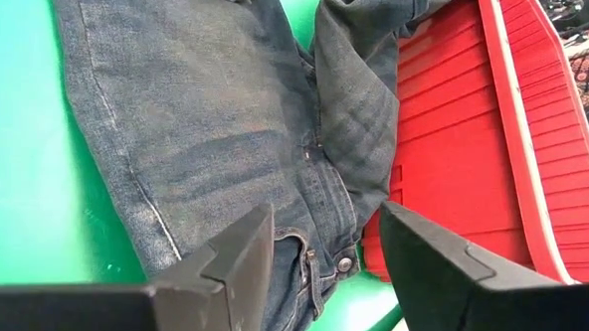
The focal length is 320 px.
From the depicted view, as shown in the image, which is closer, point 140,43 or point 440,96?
point 140,43

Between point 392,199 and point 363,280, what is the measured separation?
0.113 meters

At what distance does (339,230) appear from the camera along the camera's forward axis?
34.0cm

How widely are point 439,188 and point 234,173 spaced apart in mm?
230

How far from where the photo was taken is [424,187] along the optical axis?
1.234 ft

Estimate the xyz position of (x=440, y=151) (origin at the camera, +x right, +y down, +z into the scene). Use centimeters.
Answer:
(16.9, -1.6, 37.2)

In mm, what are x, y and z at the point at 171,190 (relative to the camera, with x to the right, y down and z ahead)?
(-87, 18, 230)

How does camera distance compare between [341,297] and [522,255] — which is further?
[341,297]

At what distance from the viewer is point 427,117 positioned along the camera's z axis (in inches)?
15.78

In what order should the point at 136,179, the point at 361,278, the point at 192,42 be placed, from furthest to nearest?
1. the point at 361,278
2. the point at 192,42
3. the point at 136,179

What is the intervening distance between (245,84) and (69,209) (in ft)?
0.603

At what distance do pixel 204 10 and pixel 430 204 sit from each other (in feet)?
1.027

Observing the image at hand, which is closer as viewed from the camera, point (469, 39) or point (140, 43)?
point (140, 43)

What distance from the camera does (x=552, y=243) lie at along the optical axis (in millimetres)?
263

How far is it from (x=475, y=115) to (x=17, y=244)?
1.333ft

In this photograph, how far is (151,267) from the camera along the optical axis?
188 millimetres

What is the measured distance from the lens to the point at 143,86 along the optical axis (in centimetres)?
24.8

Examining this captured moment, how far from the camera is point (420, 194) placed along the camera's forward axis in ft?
1.243

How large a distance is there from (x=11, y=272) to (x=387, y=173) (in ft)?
1.066

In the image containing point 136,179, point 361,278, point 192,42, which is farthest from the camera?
point 361,278

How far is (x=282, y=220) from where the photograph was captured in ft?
0.975

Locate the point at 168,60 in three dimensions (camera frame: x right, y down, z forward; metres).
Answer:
(-0.103, -0.087, 0.266)

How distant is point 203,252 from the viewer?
7.0 centimetres
